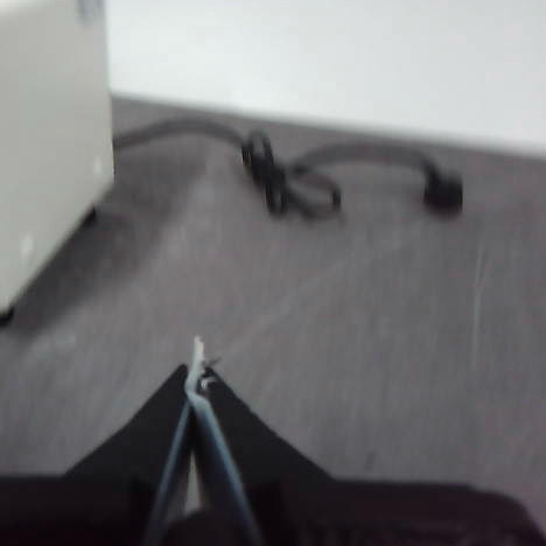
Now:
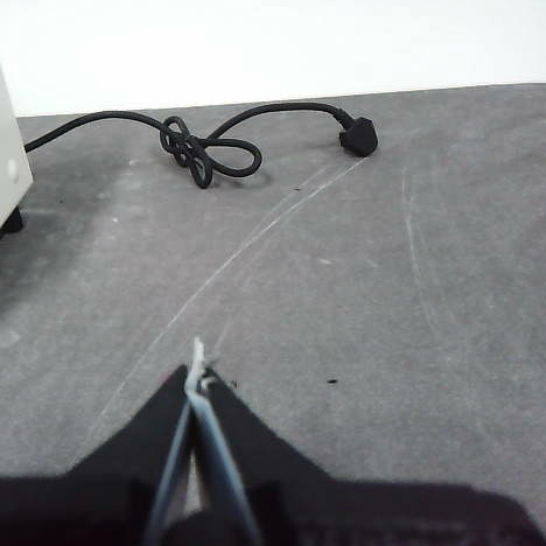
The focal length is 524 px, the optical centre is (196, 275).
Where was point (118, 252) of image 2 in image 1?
[181, 268]
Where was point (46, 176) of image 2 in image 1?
[125, 171]
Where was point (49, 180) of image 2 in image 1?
[127, 175]
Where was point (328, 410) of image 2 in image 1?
hidden
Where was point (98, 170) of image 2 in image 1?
[174, 174]
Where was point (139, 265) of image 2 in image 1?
[199, 286]
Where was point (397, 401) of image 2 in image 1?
hidden
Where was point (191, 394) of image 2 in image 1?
on the gripper
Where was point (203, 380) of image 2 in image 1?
on the gripper
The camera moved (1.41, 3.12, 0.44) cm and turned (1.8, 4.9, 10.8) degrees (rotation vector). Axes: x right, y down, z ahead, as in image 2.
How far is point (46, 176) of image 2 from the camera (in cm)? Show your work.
Same point in image 1: (125, 171)
Lens distortion: small
Corrected for the turn = (125, 171) rotated by (-1.8, -4.9, -10.8) degrees = (62, 206)
Shift in y = 206 - 176 = 30 px
Pixels from centre = 206 - 275 = -69 px
Depth = (focal length · move down - pixels from centre · move ahead) / shift = (524 · 3.12 - (-69) · 0.44) / 30 = (1634.88 - (-30.36)) / 30 = 1665.24 / 30 = 55.5 cm
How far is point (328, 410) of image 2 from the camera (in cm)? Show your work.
Same point in image 1: hidden, so can't triangulate
Depth by eye ≈ 26.7 cm
